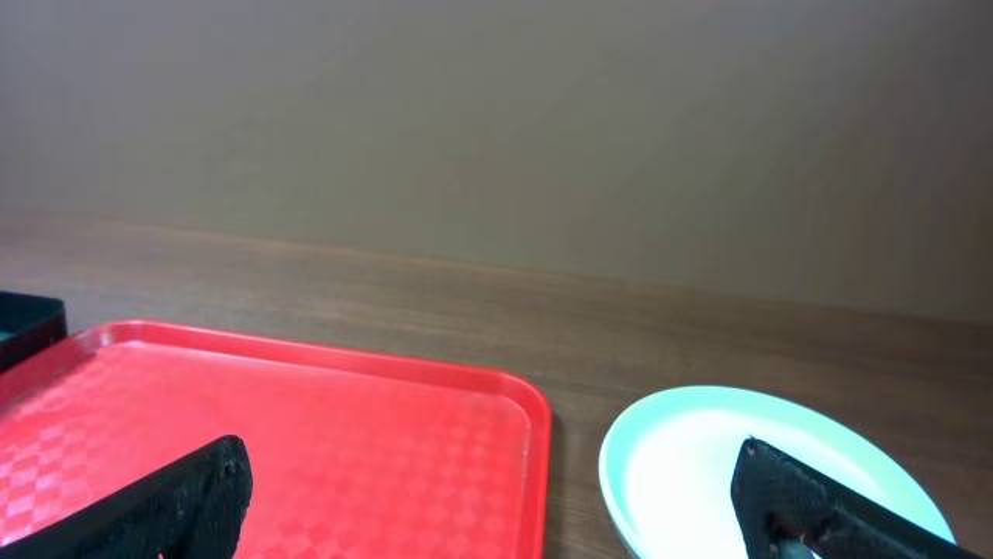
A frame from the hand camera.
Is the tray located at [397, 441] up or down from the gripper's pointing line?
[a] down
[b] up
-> a
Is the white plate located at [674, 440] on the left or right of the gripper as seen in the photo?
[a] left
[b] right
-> b
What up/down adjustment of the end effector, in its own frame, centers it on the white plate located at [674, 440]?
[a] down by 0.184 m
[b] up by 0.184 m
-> a
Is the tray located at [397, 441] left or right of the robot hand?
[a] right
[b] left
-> b
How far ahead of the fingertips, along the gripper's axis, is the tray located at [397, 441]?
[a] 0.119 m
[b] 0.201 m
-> b
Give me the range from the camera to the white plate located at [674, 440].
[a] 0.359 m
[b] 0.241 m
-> a
